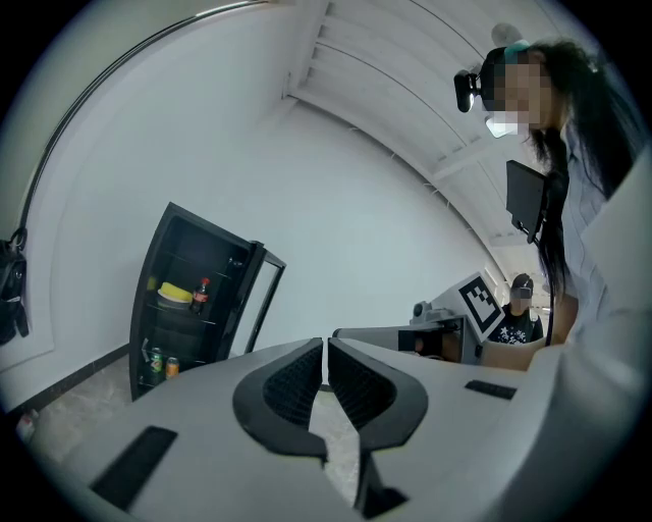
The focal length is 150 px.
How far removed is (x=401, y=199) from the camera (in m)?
1.62

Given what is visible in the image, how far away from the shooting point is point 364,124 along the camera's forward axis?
1.39 meters

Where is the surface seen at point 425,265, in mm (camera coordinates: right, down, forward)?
(1187, 56, 1670)

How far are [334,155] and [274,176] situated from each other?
2.198 ft

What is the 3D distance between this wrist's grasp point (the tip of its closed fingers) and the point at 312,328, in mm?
1280

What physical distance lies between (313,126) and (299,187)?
811 millimetres

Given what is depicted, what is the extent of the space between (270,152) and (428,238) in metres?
2.00

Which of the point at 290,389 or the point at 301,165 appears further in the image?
the point at 301,165

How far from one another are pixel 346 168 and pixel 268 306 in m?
1.46

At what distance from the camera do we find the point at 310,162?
132.7 centimetres

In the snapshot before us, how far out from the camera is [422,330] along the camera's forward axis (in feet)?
0.44

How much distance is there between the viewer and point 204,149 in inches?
39.57

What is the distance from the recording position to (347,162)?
144.7cm

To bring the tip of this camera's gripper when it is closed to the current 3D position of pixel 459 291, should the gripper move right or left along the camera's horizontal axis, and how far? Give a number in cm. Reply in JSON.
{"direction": "right", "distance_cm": 13.1}

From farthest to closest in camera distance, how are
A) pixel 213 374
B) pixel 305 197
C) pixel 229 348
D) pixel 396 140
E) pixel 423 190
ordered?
1. pixel 423 190
2. pixel 396 140
3. pixel 305 197
4. pixel 229 348
5. pixel 213 374

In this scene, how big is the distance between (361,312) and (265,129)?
6.697ft

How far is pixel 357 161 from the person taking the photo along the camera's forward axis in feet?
4.86

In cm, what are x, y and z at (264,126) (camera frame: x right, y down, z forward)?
(-63.1, -135.9, 120.3)

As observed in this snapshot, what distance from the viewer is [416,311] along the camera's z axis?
19.7 centimetres

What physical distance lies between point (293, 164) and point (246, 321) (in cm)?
135.3

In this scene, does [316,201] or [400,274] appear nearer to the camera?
[316,201]

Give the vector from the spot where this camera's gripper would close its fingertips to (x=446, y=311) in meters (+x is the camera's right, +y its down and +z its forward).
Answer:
(0.125, 0.003, 0.031)

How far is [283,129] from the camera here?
1266 millimetres

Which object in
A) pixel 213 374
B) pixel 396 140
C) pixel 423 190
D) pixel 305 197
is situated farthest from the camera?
pixel 423 190

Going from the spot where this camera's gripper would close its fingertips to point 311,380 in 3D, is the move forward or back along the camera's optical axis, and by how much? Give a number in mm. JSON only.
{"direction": "back", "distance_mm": 22}

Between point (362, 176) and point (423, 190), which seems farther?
point (423, 190)

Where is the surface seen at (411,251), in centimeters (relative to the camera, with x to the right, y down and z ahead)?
(95.1, -10.8, 160.8)
